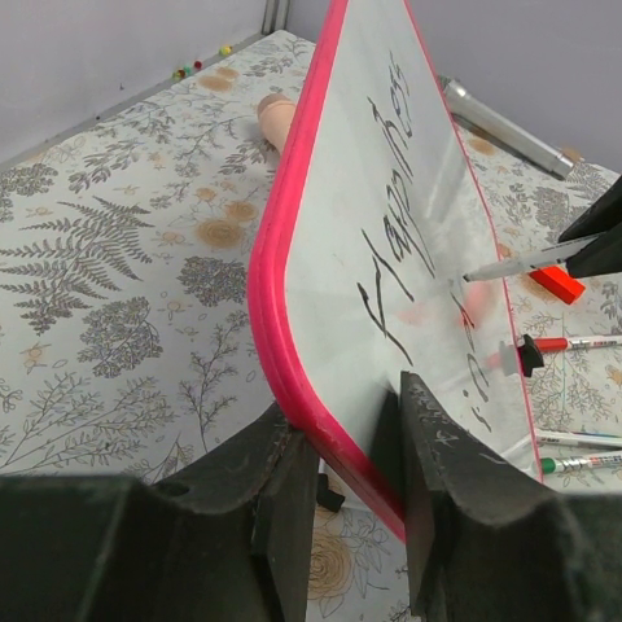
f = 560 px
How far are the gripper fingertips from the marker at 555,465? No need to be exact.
11 in
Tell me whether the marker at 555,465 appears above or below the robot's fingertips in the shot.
below
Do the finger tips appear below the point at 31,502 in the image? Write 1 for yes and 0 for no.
0
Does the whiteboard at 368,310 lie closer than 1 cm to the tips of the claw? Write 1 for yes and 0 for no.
0
